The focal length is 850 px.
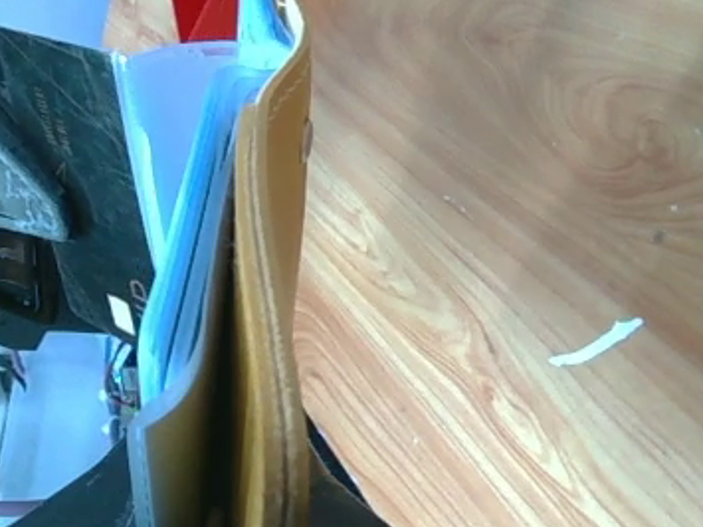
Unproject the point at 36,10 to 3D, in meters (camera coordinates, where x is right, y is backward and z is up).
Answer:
(-0.267, -0.704, 0.213)

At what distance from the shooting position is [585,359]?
24.7cm

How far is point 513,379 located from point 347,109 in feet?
0.48

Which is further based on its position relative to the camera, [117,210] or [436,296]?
[436,296]

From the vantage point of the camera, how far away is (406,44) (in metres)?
0.33

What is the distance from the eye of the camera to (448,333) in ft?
0.97

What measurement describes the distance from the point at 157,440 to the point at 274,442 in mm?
11

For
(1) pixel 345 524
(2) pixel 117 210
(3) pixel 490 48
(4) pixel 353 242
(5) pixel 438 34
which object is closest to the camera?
(1) pixel 345 524

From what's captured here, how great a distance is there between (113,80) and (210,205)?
5.15 inches

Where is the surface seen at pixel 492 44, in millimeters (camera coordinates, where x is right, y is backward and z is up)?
(45, -293, 72)

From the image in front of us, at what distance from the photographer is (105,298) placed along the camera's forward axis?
0.24m

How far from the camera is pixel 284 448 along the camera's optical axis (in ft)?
0.26

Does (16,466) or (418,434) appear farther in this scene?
(16,466)

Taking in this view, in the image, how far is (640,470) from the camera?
0.751 ft

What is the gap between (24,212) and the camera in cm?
22.1

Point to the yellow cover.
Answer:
(284, 220)

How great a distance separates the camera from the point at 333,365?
0.36 metres

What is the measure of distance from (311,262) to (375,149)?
62 millimetres
